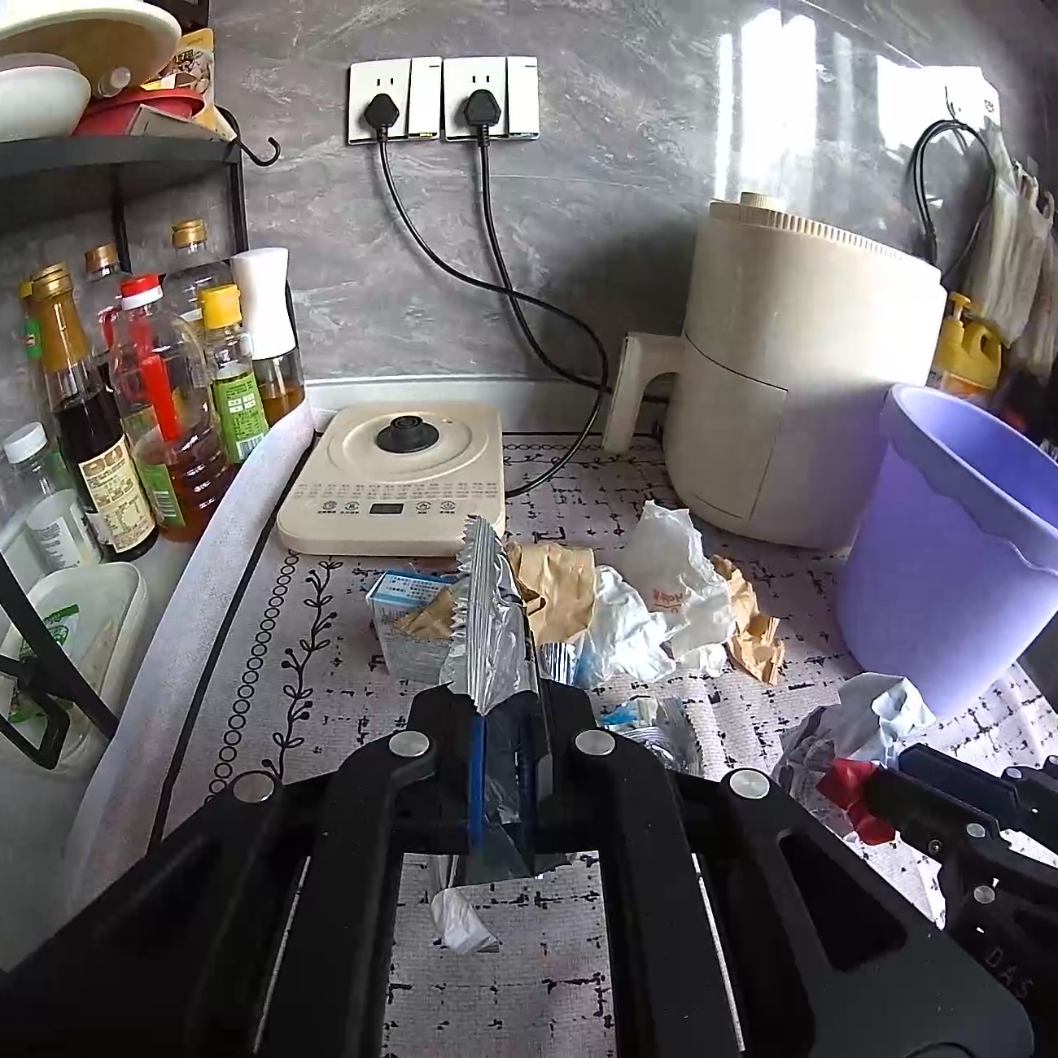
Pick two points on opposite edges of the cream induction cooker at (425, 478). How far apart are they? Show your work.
True size ≈ 17.0 cm
Edge pixels: (297, 480), (502, 478)
Apparent size = √((502 − 297)² + (480 − 478)²) = 205 px
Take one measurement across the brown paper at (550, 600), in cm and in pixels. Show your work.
True size ≈ 4.6 cm
Edge pixels: (550, 542), (550, 641)
Apparent size = 641 − 542 = 99 px
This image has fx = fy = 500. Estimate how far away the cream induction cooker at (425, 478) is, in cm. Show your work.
Distance from the camera = focal length × true size / apparent size = 500 × 17.0 / 205 = 41.5 cm
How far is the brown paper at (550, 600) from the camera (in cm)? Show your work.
Distance from the camera = focal length × true size / apparent size = 500 × 4.6 / 99 = 23.2 cm
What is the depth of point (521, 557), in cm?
22.4
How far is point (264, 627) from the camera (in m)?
0.30
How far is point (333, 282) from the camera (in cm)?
44.7
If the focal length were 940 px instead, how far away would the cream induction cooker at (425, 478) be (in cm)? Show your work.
Distance from the camera = focal length × true size / apparent size = 940 × 17.0 / 205 = 78.0 cm
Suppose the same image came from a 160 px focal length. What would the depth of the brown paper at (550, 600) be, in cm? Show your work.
Distance from the camera = focal length × true size / apparent size = 160 × 4.6 / 99 = 7.4 cm
